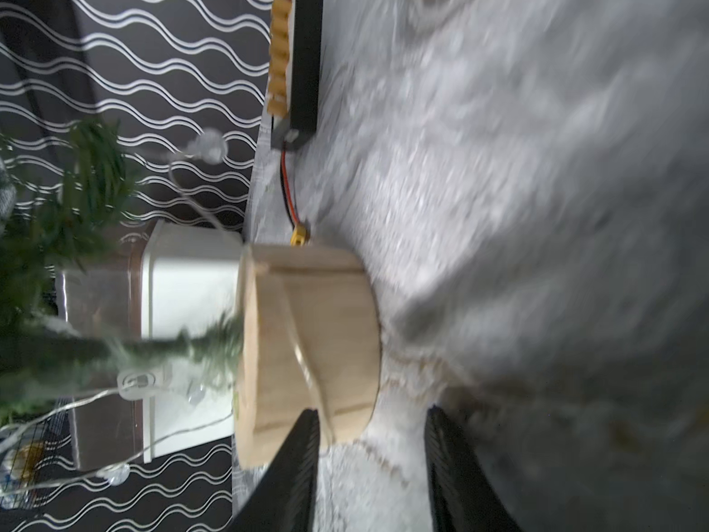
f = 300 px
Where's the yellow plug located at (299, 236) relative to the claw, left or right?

Left

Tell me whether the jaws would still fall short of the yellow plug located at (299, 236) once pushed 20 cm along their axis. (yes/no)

No

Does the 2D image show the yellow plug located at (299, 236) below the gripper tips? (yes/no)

No

